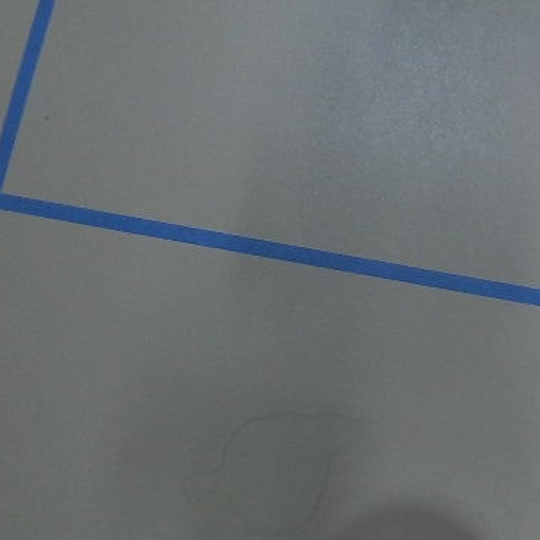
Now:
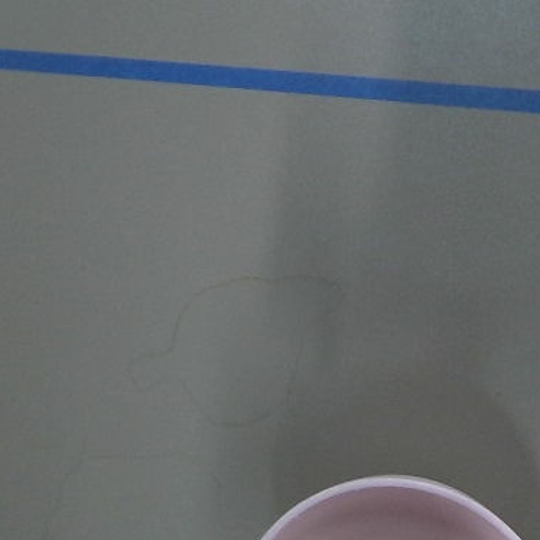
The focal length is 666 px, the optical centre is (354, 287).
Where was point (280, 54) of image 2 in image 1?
[320, 238]
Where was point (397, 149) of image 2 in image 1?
[407, 319]
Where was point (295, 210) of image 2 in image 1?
[324, 360]
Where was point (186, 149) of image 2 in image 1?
[239, 305]
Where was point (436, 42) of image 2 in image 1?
[439, 241]
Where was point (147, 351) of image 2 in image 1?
[194, 468]
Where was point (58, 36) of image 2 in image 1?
[139, 206]
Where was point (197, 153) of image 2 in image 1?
[247, 309]
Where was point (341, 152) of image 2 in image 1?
[363, 317]
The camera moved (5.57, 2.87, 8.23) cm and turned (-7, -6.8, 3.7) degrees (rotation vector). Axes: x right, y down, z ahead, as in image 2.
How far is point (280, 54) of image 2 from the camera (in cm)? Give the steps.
Match in image 1: (320, 238)
Lens distortion: small
Corrected for the turn = (320, 238) rotated by (7, 6.8, -3.7) degrees = (393, 155)
Parallax in x = 393 - 280 = 113 px
Pixels from centre = 393 - 354 = 39 px
Depth = (focal length * move right - pixels from centre * move ahead) / parallax = (666 * 5.57 - 39 * 8.23) / 113 = (3709.62 - 320.97) / 113 = 3388.65 / 113 = 30.0 cm
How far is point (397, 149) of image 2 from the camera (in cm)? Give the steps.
Match in image 1: (407, 319)
Lens distortion: small
Corrected for the turn = (407, 319) rotated by (7, 6.8, -3.7) degrees = (487, 231)
Parallax in x = 487 - 397 = 90 px
Pixels from centre = 487 - 354 = 133 px
Depth = (focal length * move right - pixels from centre * move ahead) / parallax = (666 * 5.57 - 133 * 8.23) / 90 = (3709.62 - 1094.59) / 90 = 2615.03 / 90 = 29.1 cm
